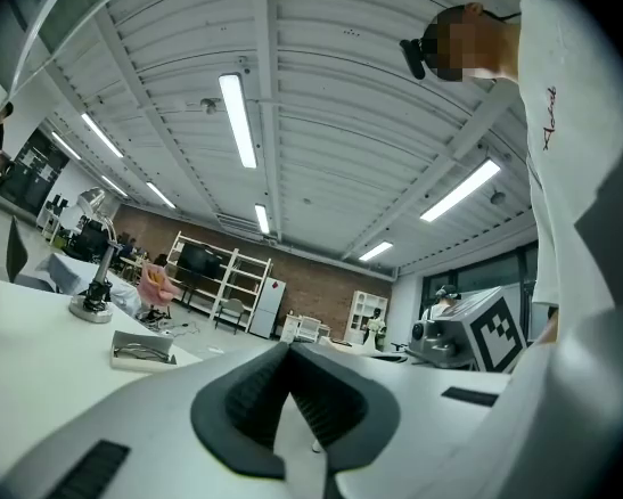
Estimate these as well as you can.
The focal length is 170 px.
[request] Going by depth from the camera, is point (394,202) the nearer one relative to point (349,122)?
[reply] no
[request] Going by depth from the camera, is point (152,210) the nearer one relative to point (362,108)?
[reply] no
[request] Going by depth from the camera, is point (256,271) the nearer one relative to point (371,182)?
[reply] no
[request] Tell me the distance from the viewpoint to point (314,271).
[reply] 4.71 m
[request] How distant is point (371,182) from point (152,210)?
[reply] 6.19 m
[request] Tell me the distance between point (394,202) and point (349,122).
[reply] 1.46 m
